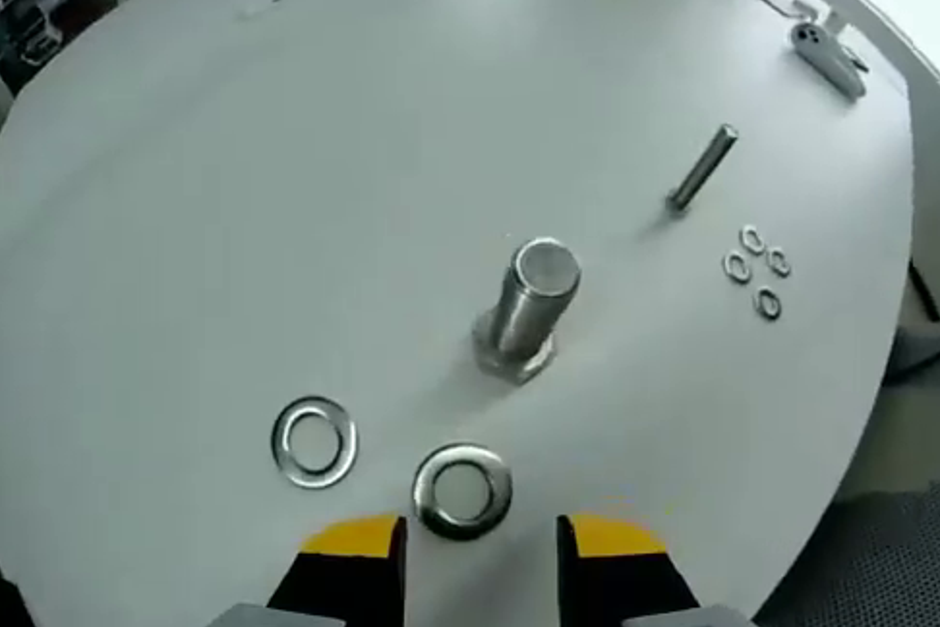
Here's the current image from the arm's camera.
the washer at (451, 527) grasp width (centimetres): 4
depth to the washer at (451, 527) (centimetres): 14
